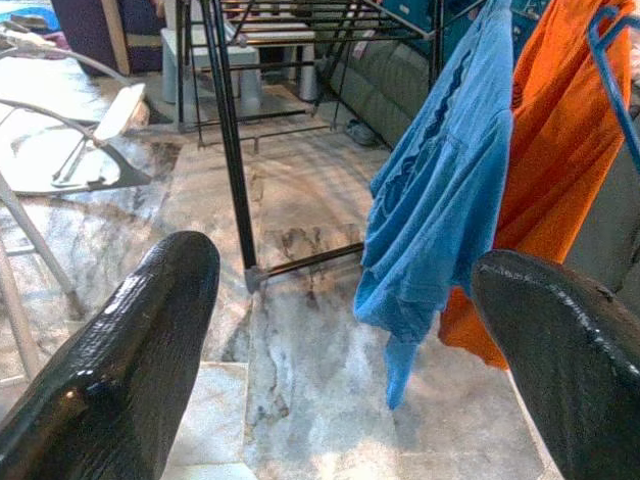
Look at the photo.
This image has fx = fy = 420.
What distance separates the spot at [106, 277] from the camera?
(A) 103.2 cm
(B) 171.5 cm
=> (A)
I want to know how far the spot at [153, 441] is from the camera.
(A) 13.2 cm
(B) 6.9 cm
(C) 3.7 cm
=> (B)
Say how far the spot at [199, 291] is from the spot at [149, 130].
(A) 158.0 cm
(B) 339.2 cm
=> (A)
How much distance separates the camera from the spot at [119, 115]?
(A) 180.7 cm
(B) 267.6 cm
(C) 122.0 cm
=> (C)
